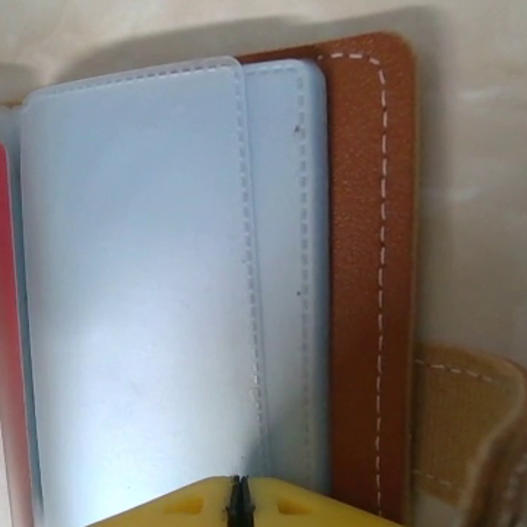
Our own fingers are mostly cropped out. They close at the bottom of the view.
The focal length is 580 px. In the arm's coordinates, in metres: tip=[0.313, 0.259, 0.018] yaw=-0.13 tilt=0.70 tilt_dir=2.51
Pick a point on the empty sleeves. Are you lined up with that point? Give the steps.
Empty sleeves: at (152, 282)
Going straight down, the gripper lands at: (266, 488)
Error right in the picture ≈ -0.015 m
Error up in the picture ≈ 0.035 m
Picture right, in the arm's axes = (cos(yaw), sin(yaw)) = (cos(-0.13), sin(-0.13)) = (0.992, -0.130)
Picture up, in the arm's axes = (-sin(yaw), cos(yaw)) = (0.130, 0.992)
Move = error right × picture right + error up × picture up = -0.015 × (0.992, -0.130) + 0.035 × (0.130, 0.992) = (-0.010, 0.037) m
Goal = tip + move = (0.313, 0.259) + (-0.010, 0.037) = (0.303, 0.296) m
Length of the move = √((-0.010)² + 0.037²) = 0.038 m
Lined up (within 0.02 m)? 0.038 ≥ 0.02, so no
